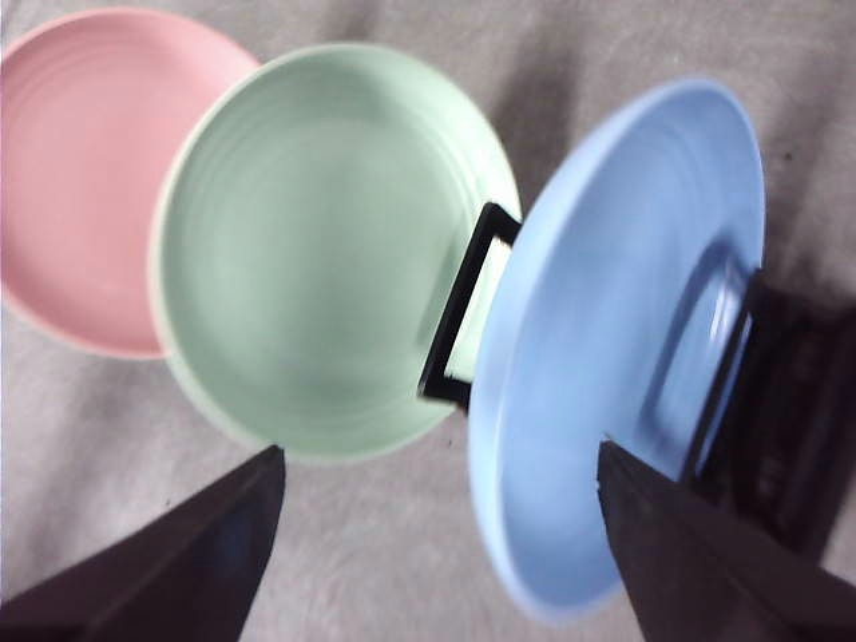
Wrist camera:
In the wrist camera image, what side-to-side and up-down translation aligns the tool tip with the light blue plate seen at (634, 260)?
7.3 cm to the right and 1.0 cm up
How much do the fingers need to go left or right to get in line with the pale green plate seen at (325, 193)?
5.7 cm to the left
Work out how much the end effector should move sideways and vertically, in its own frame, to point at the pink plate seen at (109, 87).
19.2 cm to the left and 7.0 cm up
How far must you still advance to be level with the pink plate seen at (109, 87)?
27.3 cm
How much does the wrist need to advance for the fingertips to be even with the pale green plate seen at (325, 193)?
20.1 cm
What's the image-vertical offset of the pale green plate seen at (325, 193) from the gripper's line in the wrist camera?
2.2 cm up
